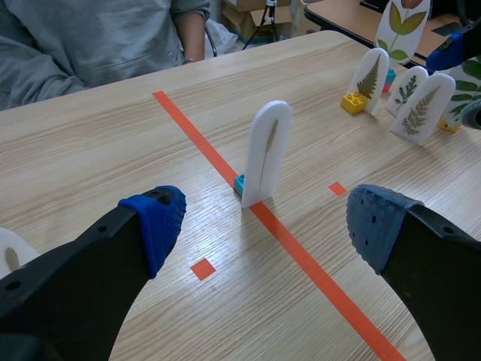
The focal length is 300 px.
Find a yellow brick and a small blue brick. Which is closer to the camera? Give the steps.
Yellow brick: pixel (355, 101), depth ≈ 52.5 cm
Small blue brick: pixel (237, 184), depth ≈ 38.4 cm
Compare the depths: 38.4 < 52.5
Closer: small blue brick
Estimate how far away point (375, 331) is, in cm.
29.5
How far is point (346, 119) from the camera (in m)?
0.525
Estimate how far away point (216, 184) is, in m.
0.400
